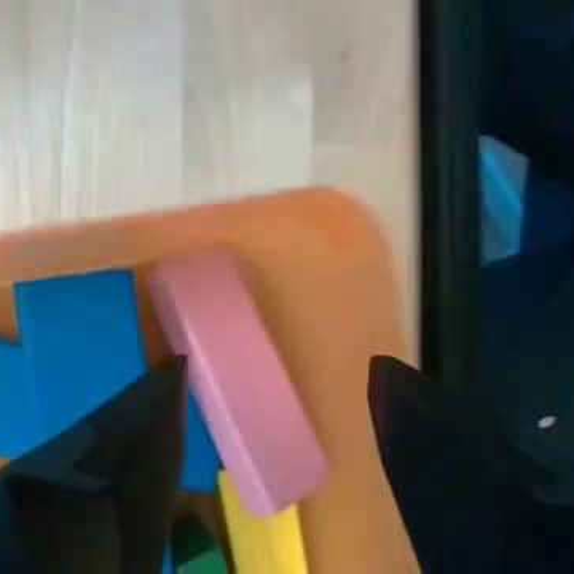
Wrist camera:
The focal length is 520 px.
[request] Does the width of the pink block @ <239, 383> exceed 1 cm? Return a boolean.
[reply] True
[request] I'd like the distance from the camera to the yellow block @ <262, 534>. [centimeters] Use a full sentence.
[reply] The z-distance from the camera to the yellow block @ <262, 534> is 14.3 cm.
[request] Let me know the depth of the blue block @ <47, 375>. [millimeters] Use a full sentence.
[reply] Measured from the camera, the blue block @ <47, 375> is 119 mm away.
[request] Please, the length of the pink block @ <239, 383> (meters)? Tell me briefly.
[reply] The estimated length of the pink block @ <239, 383> is 0.068 m.
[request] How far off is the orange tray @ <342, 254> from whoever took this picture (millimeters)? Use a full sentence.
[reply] The orange tray @ <342, 254> has a depth from the camera of 175 mm.
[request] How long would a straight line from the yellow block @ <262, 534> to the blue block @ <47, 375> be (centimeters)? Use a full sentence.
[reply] The Euclidean distance from the yellow block @ <262, 534> to the blue block @ <47, 375> measures 7.5 cm.
